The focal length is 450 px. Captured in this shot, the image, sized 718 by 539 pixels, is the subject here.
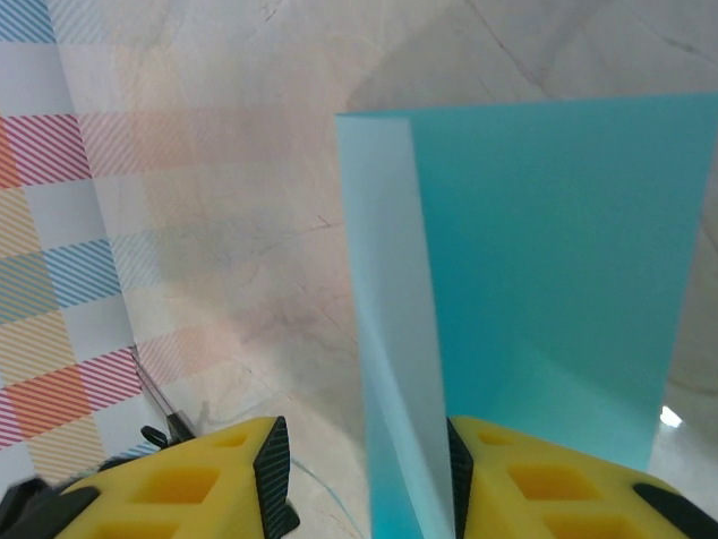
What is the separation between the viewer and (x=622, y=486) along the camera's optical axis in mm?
62

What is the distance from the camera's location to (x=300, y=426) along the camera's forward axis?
0.786 feet

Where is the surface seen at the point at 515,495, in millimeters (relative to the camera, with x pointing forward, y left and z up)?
(61, -22, -31)

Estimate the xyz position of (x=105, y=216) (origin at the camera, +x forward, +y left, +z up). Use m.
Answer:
(0.564, 0.325, 0.068)

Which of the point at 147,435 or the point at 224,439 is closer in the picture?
the point at 224,439

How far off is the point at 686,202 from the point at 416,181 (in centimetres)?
6.6

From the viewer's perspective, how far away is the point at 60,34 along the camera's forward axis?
49.4 centimetres

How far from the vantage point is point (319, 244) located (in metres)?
0.178

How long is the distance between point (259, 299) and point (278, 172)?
0.079 m

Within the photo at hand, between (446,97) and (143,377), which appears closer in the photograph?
(446,97)

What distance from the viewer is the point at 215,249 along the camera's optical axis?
274 mm

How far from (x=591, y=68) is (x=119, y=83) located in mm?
374

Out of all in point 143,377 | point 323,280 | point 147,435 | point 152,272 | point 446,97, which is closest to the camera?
point 446,97

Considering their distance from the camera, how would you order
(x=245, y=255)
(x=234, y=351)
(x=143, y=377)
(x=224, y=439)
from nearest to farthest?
(x=224, y=439), (x=245, y=255), (x=234, y=351), (x=143, y=377)

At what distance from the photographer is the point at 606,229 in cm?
9.0

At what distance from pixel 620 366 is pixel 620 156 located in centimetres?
4.4

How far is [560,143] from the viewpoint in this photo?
93 mm

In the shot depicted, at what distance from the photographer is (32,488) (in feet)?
0.535

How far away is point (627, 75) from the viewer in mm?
81

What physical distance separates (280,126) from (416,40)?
3.09 inches

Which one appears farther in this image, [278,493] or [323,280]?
[323,280]

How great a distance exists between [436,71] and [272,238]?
119mm

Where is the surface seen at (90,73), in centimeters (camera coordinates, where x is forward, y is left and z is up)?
(42.5, 26.1, 19.0)
